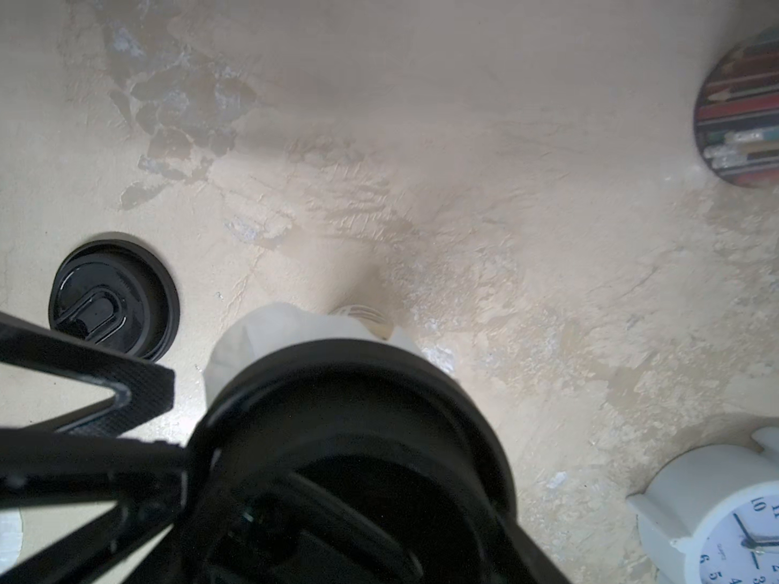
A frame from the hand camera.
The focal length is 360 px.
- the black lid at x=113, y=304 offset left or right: 160mm left
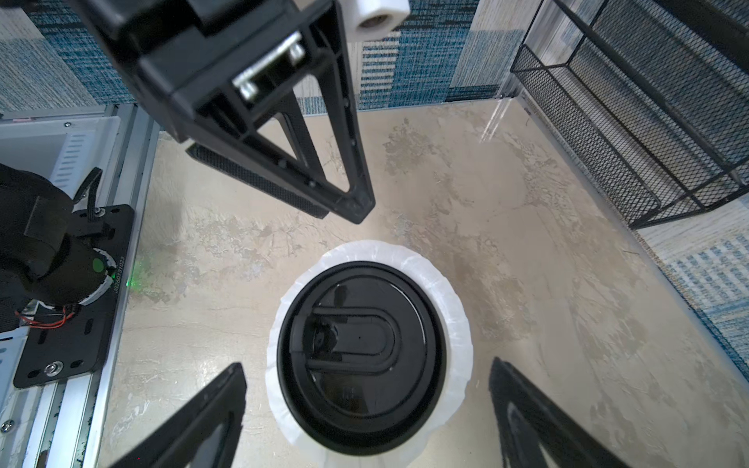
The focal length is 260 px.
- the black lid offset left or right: 5mm left
